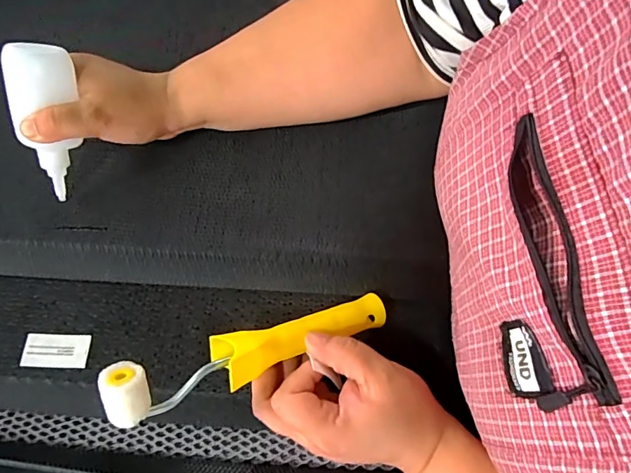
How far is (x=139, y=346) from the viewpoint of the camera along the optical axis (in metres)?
0.372

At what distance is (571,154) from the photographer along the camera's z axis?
207 millimetres

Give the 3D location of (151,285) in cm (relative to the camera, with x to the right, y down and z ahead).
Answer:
(-13.6, 4.0, 38.6)

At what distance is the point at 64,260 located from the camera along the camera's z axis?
1.274ft

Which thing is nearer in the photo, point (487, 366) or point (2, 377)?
point (487, 366)

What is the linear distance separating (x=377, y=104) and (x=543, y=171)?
0.200 metres

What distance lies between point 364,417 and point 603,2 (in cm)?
24.8

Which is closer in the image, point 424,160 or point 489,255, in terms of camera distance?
point 489,255

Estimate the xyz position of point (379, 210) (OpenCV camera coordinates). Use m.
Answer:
(0.054, -0.022, 0.393)

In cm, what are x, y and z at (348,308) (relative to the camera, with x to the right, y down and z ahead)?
(2.5, 5.5, 35.1)

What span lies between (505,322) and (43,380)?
33.9cm

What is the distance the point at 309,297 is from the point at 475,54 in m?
0.216

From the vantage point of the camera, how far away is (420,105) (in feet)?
1.322

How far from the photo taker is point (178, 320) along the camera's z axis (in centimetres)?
37.9

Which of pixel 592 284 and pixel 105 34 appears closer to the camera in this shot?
pixel 592 284

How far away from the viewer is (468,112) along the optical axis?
0.277 metres

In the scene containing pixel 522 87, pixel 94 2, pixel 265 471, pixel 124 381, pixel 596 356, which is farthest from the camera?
pixel 94 2

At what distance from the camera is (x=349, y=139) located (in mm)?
406

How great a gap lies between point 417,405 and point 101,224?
0.291 m

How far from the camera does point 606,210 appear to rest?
0.638ft

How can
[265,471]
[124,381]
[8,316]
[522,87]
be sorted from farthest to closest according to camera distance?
1. [8,316]
2. [265,471]
3. [124,381]
4. [522,87]

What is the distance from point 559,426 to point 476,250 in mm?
93

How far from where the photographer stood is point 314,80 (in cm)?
36.6
